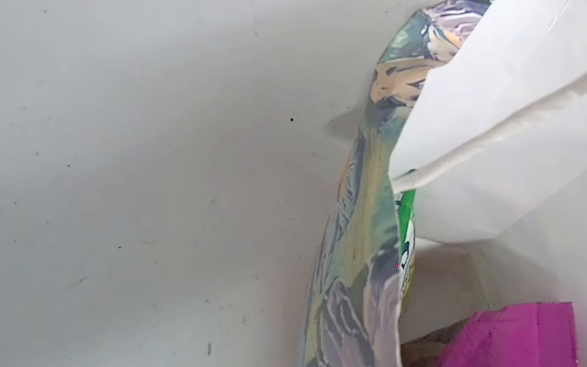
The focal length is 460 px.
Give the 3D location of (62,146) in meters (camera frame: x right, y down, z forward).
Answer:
(-0.181, -0.030, 0.433)

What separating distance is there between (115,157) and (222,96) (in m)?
0.099

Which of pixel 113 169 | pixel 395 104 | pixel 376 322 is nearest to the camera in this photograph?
pixel 376 322

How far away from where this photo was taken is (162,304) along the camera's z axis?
37.6cm

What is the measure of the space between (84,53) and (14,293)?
0.661ft

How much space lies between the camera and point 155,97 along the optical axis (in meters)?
0.450

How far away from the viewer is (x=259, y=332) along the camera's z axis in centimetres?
36.4

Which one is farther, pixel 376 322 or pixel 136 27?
pixel 136 27

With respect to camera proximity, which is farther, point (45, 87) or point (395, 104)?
point (45, 87)

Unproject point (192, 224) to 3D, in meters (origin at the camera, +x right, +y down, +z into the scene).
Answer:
(-0.075, 0.029, 0.401)

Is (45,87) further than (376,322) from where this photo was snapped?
Yes

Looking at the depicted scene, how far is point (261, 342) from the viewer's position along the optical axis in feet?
1.187

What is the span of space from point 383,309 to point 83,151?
0.379m

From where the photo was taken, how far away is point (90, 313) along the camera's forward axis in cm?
37.7

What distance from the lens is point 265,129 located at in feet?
1.425

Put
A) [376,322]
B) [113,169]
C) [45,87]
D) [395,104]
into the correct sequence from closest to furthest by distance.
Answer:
[376,322]
[395,104]
[113,169]
[45,87]

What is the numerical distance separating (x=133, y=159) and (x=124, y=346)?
0.461ft

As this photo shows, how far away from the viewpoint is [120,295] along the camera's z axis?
1.251ft

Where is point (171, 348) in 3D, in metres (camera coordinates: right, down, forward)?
(-0.080, 0.108, 0.364)

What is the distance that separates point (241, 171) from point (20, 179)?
0.165 metres

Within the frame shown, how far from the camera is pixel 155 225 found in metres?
0.402

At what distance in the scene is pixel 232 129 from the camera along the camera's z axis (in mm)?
435

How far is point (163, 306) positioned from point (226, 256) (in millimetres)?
53
